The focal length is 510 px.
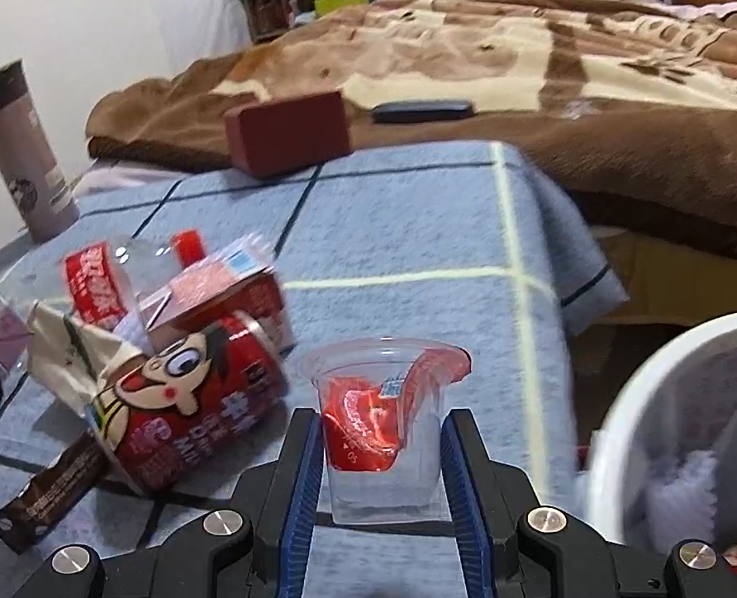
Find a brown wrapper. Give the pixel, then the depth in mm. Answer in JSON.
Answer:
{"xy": [54, 486], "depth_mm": 199}

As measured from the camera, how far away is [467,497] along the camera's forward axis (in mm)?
84

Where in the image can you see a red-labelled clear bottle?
(114,281)

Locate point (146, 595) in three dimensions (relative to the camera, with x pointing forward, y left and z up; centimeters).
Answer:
(6.2, 3.4, -4.5)

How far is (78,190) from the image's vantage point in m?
0.69

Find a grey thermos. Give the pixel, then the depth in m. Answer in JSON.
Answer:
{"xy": [21, 149], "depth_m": 0.419}

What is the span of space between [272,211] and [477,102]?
442 millimetres

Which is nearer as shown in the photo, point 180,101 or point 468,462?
point 468,462

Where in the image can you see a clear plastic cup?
(382, 422)

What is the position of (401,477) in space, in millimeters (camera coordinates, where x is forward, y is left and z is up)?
(112, -8, -41)

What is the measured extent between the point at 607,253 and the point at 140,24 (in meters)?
1.76

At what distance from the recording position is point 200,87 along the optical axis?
0.88 metres

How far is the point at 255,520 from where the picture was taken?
0.258 ft

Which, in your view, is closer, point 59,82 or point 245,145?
point 245,145

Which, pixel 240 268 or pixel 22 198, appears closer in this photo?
pixel 240 268

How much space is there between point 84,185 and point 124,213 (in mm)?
302

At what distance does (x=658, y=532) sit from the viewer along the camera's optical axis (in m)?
0.22

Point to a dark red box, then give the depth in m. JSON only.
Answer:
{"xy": [288, 133], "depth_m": 0.438}

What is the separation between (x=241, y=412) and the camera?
20.7 cm

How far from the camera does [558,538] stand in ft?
0.23

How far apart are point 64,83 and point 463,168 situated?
56.28 inches

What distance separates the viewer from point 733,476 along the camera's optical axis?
246mm

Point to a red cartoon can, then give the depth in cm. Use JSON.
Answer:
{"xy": [190, 404], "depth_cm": 19.4}
